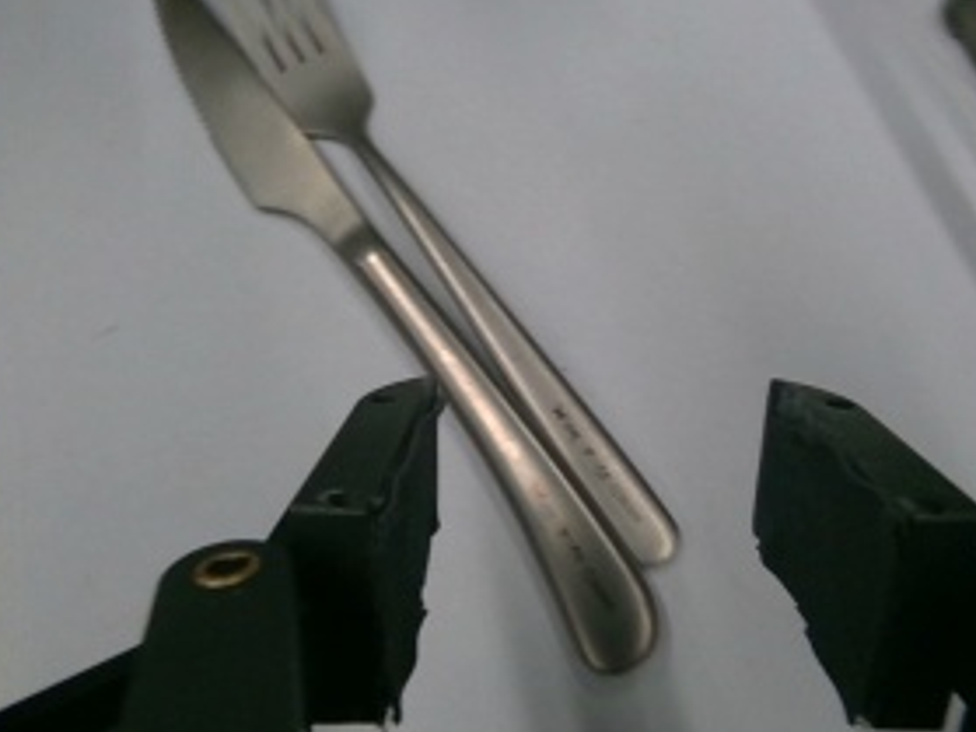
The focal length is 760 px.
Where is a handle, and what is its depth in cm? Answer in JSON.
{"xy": [592, 579], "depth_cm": 14.8}
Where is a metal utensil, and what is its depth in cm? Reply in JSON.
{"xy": [271, 155], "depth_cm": 19.6}
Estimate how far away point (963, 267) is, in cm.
17.8
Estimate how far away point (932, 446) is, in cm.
16.2
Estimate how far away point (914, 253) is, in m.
0.180
